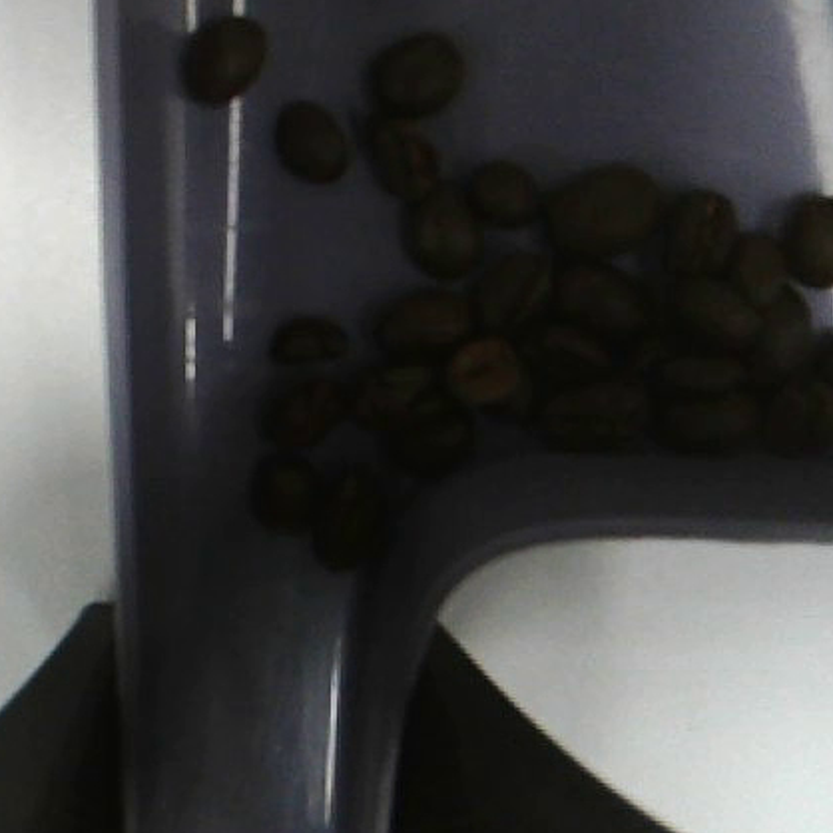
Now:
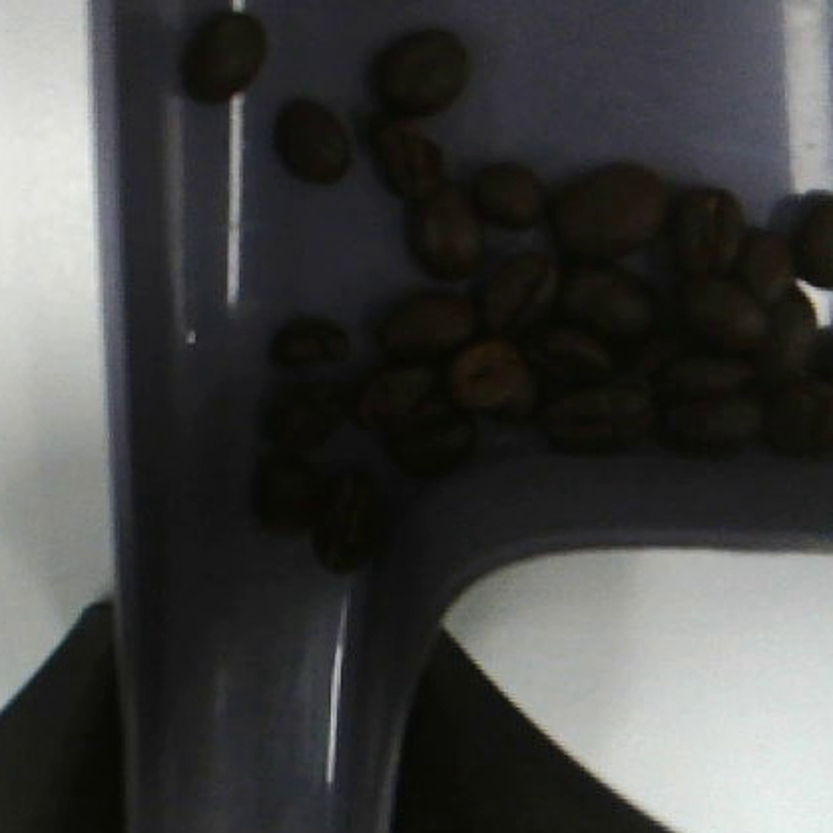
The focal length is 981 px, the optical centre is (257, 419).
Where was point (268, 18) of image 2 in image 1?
moved
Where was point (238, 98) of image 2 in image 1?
moved
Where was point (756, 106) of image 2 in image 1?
moved
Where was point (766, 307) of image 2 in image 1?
moved
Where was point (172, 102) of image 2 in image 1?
moved
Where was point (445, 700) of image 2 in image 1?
on the gripper
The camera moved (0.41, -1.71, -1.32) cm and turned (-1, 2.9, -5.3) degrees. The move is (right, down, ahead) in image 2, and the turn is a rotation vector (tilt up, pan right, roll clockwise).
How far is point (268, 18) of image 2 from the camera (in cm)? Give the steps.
Same point in image 1: it moved, so can't triangulate
Depth ≈ 10.1 cm
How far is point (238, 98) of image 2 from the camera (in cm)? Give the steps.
Same point in image 1: it moved, so can't triangulate
Depth ≈ 10.4 cm
